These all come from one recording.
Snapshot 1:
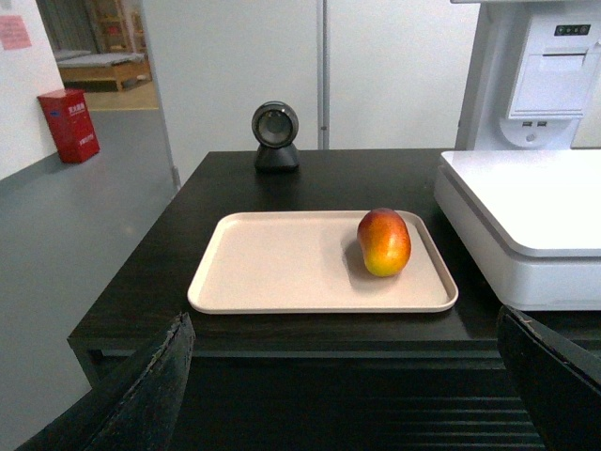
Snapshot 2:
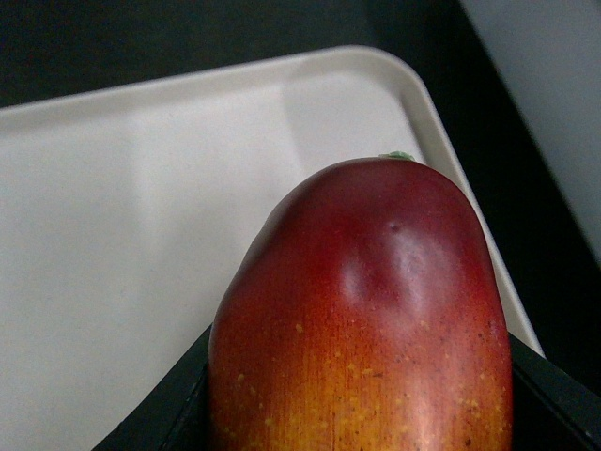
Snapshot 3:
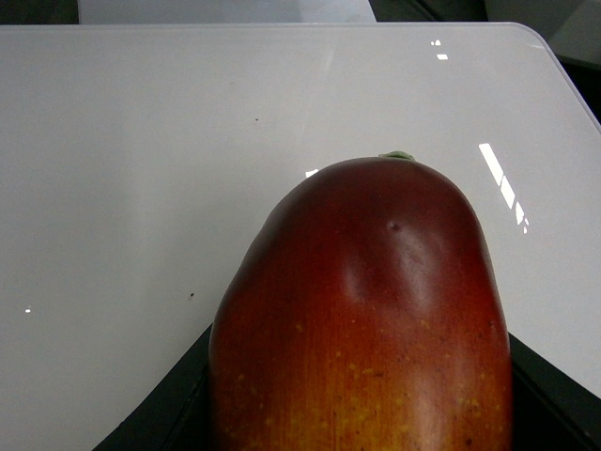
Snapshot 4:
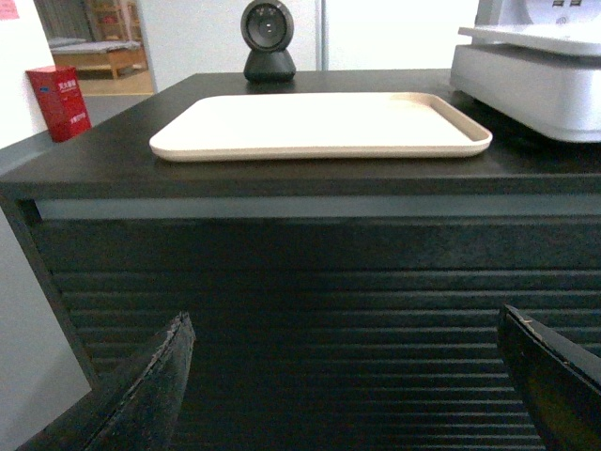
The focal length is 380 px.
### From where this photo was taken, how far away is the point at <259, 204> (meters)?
0.306

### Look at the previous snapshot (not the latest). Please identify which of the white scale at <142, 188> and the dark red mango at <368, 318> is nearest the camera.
dark red mango

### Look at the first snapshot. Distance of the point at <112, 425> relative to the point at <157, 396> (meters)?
0.014

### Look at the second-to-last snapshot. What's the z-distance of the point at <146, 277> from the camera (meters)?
0.137

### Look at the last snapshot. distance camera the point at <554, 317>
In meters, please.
0.348

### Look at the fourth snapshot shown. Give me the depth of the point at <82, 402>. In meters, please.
0.072

